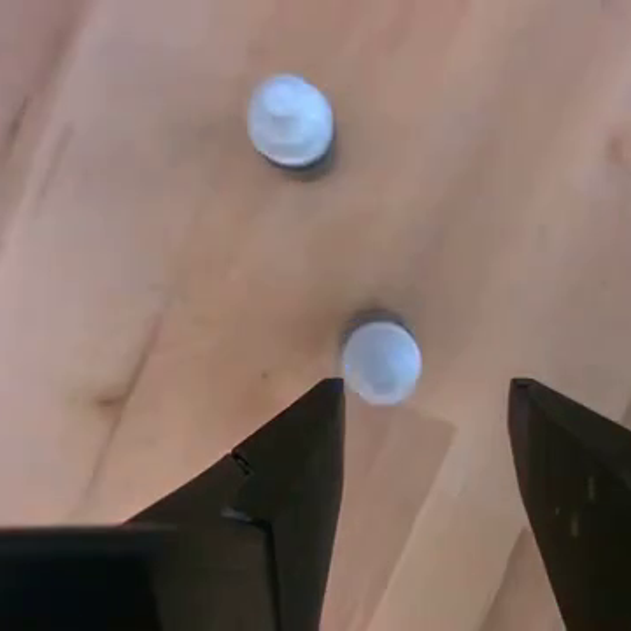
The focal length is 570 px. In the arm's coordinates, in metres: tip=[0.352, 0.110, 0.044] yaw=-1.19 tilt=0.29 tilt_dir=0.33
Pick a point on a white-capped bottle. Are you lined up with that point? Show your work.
White-capped bottle: pixel (379, 358)
Spot straight below the gripper: (420, 367)
Error right in the image ≈ -0.012 m
Error up in the image ≈ 0.008 m
Image right, in the arm's axes = (cos(yaw), sin(yaw)) = (cos(-1.19), sin(-1.19)) = (0.372, -0.928)
Image up, in the arm's axes = (-sin(yaw), cos(yaw)) = (0.928, 0.372)
Move = error right × image right + error up × image up = -0.012 × (0.372, -0.928) + 0.008 × (0.928, 0.372) = (0.003, 0.014) m
New position = tip + move = (0.352, 0.110) + (0.003, 0.014) = (0.355, 0.124) m
Distance to move = √(0.003² + 0.014²) = 0.014 m
Lined up (within 0.02 m)? 0.014 < 0.02, so yes
